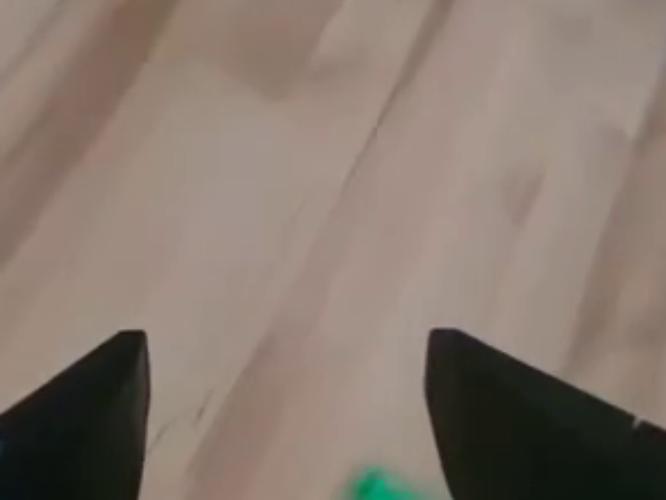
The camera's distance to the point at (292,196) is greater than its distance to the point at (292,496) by 0.047m.
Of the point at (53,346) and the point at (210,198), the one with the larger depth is the point at (210,198).
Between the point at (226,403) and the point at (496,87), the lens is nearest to the point at (226,403).
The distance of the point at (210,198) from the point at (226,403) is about 0.092m.
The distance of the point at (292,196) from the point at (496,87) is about 0.144m.
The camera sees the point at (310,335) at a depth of 0.328m.
